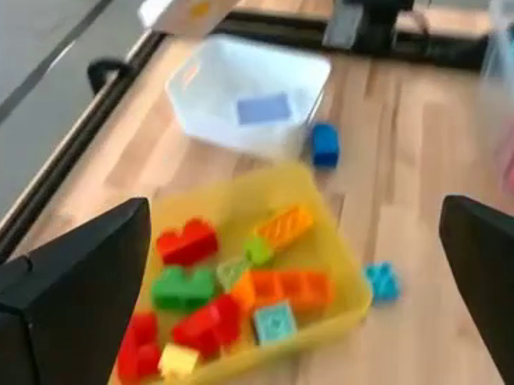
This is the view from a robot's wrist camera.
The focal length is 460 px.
### Is the width of the teal block seen at <273, 316> above 70 mm? (Y/N)
N

